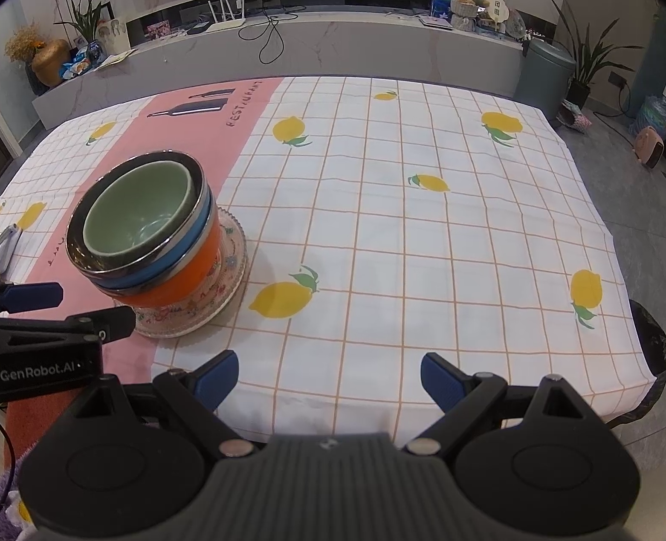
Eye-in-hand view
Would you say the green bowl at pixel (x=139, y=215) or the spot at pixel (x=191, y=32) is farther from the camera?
The spot at pixel (x=191, y=32).
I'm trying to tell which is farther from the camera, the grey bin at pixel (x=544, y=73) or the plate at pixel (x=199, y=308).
The grey bin.
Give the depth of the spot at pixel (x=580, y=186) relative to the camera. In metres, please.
0.385 metres.
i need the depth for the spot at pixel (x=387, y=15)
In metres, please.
1.218 metres.
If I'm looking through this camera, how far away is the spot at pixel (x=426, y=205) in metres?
0.349 metres.
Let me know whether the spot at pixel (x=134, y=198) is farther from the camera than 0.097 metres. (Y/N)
Y.
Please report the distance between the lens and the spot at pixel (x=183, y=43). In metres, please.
1.201 metres.
